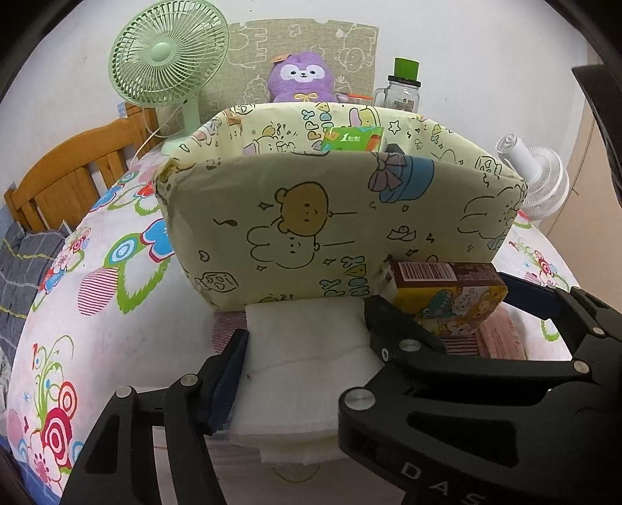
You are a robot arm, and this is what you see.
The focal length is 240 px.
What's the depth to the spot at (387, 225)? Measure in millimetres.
101

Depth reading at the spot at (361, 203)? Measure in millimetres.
89

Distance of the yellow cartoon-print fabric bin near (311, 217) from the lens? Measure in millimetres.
90

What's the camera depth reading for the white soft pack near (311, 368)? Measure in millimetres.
91

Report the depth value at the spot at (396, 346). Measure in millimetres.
71

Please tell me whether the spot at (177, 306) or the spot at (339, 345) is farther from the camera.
spot at (177, 306)

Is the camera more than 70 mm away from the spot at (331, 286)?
Yes.

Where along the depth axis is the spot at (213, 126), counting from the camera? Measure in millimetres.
132

